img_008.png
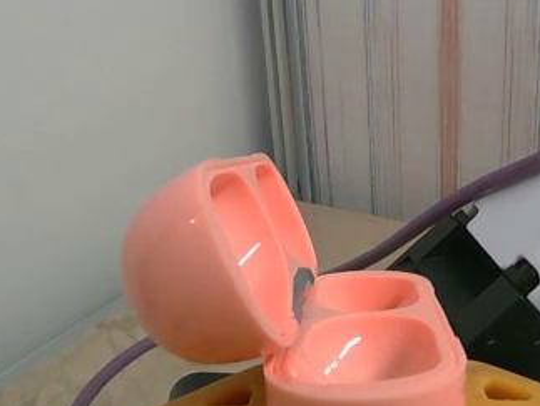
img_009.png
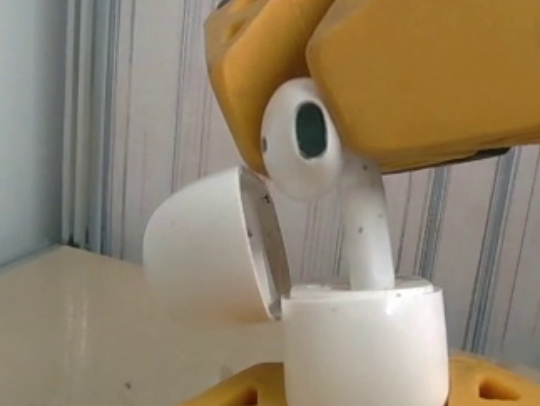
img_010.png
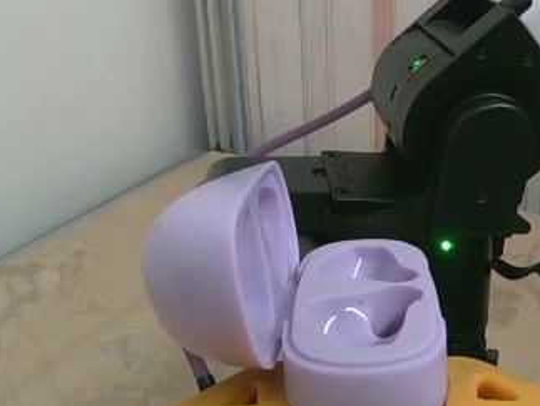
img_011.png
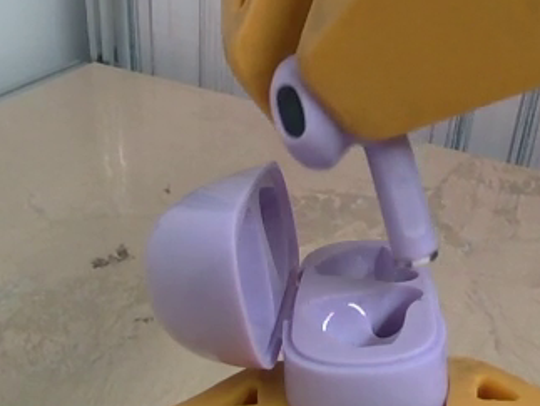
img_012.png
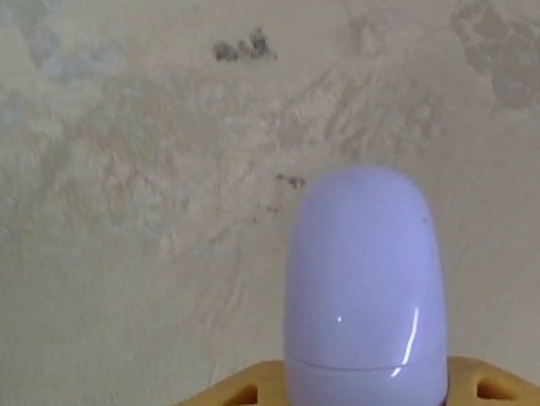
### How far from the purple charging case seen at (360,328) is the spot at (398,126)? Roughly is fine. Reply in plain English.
Measured point to point, the spot at (398,126) and the purple charging case seen at (360,328) are 24 cm apart.

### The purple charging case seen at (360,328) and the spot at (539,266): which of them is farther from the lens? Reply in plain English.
Of the purple charging case seen at (360,328) and the spot at (539,266), the more distant from the viewpoint is the spot at (539,266).

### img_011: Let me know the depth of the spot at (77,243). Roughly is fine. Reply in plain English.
The camera sees the spot at (77,243) at a depth of 52 cm.

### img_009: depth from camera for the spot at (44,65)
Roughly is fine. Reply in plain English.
Seen from the camera, the spot at (44,65) lies at a depth of 91 cm.

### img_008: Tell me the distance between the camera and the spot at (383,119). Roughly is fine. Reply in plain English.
Seen from the camera, the spot at (383,119) lies at a depth of 89 cm.

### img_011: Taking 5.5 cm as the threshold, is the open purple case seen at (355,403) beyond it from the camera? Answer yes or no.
Yes.

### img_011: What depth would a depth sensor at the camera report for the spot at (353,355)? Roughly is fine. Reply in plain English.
From where the picture was taken, the spot at (353,355) is about 7 cm away.

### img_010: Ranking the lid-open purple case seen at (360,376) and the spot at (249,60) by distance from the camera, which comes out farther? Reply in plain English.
Out of the lid-open purple case seen at (360,376) and the spot at (249,60), the one further from the camera is the spot at (249,60).

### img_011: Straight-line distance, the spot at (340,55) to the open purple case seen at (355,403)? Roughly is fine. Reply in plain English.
The estimated distance from the open purple case seen at (355,403) to the spot at (340,55) is 4 cm.

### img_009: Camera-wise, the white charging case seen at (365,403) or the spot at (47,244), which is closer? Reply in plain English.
Of the white charging case seen at (365,403) and the spot at (47,244), the one in front from the camera's view is the white charging case seen at (365,403).

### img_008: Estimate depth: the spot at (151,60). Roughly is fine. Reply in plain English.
The z-distance from the camera to the spot at (151,60) is 84 cm.

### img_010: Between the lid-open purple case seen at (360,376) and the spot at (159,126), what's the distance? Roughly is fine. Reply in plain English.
From the lid-open purple case seen at (360,376) to the spot at (159,126) it is 93 cm.

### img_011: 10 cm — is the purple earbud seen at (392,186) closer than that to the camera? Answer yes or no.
Yes.

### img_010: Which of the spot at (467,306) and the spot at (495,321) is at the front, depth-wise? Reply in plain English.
Looking at the spot at (467,306) and the spot at (495,321), what sits nearer the lens is the spot at (467,306).

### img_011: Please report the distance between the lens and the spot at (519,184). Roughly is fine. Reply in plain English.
Along the camera's viewing axis, the spot at (519,184) is 62 cm out.

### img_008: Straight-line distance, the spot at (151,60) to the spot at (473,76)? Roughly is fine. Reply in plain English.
Between the spot at (151,60) and the spot at (473,76), the distance is 41 cm.

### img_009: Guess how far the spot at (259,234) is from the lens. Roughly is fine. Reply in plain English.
The range from the camera to the spot at (259,234) is 9 cm.

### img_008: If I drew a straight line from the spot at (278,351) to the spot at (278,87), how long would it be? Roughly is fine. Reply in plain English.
Measured point to point, the spot at (278,351) and the spot at (278,87) are 91 cm apart.

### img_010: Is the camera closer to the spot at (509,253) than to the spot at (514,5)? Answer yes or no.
No.

